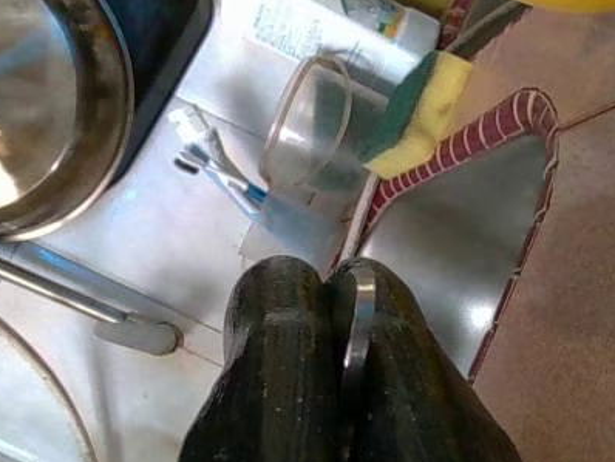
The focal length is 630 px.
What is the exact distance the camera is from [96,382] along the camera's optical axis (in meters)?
0.59

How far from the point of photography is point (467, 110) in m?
0.36

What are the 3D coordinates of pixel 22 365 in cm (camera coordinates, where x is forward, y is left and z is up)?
(58.0, 27.5, -12.9)

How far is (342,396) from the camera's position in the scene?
72mm

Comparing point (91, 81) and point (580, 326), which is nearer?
point (580, 326)

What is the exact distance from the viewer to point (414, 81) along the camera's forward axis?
42.5 cm

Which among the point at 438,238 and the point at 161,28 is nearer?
the point at 438,238

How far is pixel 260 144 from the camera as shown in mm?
628

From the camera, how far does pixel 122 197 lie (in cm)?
60.6

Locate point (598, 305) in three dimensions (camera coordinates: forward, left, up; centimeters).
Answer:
(14.7, -6.7, -1.7)

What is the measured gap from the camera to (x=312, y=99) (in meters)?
0.52

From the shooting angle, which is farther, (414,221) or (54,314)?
(54,314)

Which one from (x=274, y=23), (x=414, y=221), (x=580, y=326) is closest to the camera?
(x=580, y=326)

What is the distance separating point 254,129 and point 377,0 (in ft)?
0.55

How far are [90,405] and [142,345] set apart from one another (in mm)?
112

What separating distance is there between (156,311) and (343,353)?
0.55 meters

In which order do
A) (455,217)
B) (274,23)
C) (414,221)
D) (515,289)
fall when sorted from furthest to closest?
(274,23), (414,221), (455,217), (515,289)

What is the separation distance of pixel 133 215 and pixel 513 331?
487 mm

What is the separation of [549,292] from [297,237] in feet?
1.30

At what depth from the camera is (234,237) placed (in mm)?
616

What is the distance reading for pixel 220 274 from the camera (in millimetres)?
611

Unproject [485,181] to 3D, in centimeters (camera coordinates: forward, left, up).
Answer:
(35.8, -10.0, 2.8)

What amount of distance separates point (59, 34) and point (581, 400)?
1.677 ft
